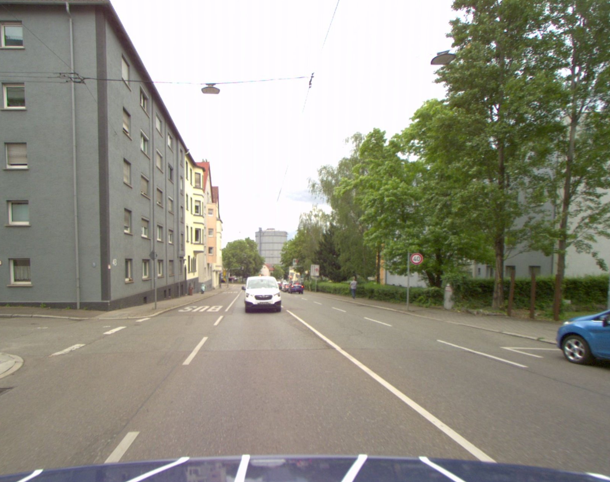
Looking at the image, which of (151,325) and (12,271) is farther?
(12,271)

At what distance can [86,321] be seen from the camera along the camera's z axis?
491 inches

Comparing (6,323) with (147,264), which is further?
(147,264)

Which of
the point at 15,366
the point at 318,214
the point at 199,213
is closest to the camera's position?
the point at 15,366

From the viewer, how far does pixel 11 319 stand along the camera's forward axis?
1185 cm

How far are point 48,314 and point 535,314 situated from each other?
21.4 meters

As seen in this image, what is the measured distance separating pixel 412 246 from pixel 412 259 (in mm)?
4346

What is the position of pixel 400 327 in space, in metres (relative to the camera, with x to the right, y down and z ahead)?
(3.44, 3.31, 13.60)

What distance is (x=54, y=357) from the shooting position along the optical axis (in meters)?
7.00

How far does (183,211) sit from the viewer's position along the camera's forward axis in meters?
32.6

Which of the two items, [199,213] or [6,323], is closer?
[6,323]

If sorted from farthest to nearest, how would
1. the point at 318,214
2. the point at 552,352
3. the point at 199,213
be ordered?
1. the point at 318,214
2. the point at 199,213
3. the point at 552,352

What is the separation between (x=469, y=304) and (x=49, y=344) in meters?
18.8

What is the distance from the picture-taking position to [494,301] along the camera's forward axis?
20.1 meters

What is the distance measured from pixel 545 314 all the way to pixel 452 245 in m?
7.82

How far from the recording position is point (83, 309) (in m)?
14.1

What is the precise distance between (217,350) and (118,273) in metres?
10.6

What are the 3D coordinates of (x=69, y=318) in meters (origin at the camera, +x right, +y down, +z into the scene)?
(-9.82, 3.14, 12.66)

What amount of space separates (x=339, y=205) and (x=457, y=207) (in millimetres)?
21305

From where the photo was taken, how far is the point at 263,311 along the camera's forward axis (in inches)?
704

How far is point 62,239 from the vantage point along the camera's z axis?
14.3 m

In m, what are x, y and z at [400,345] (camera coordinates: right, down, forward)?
(2.42, 2.80, 9.49)

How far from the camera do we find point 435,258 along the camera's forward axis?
24438 millimetres
